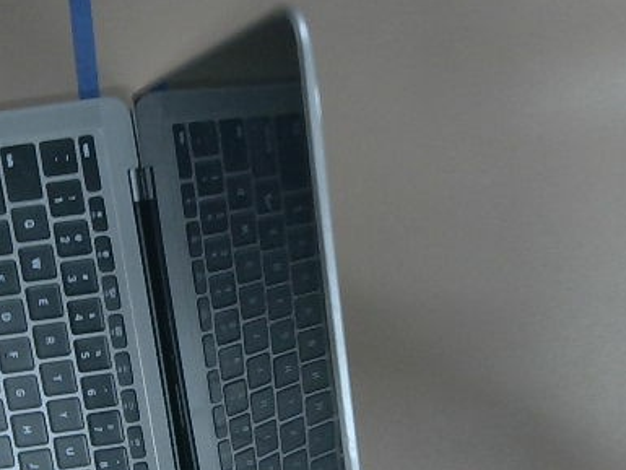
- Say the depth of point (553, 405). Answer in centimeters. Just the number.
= 39.0
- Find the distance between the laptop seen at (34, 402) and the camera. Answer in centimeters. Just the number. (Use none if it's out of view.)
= 35.9
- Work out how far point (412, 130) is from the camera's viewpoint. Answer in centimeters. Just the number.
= 36.6
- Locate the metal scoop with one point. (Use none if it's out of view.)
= none
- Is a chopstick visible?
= Nope.
